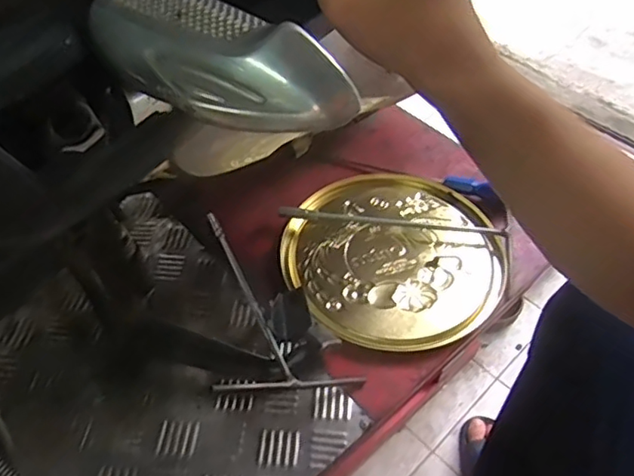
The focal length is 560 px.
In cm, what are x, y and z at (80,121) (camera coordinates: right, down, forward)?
(-11.2, -5.5, 26.5)

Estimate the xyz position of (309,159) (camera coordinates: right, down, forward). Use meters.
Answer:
(-0.011, -0.111, 0.795)

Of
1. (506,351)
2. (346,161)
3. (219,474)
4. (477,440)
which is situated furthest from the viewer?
(506,351)

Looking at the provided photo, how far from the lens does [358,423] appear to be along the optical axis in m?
0.54

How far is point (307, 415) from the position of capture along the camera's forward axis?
54.2 centimetres

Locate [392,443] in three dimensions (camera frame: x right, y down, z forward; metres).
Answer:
(0.131, 0.356, 0.974)

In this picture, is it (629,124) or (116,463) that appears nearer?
(116,463)

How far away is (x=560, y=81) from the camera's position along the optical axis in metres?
1.73

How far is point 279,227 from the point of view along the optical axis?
69.9cm

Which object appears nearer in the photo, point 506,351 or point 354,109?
point 354,109

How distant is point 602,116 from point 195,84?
1.68 m

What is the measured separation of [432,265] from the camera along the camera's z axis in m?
0.66

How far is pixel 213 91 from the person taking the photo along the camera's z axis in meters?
0.18

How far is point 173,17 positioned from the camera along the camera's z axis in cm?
19.9

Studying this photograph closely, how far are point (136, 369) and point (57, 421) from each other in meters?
0.08

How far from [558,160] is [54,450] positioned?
48.7cm

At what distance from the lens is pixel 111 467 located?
0.51 m

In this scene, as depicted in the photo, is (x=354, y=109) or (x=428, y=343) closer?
(x=354, y=109)

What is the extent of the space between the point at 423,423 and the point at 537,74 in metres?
1.24

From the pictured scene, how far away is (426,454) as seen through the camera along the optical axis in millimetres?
963

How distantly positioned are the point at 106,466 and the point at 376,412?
25.5 centimetres

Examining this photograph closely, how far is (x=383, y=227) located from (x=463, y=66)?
1.443ft

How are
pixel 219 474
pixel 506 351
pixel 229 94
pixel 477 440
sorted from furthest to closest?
pixel 506 351 → pixel 477 440 → pixel 219 474 → pixel 229 94
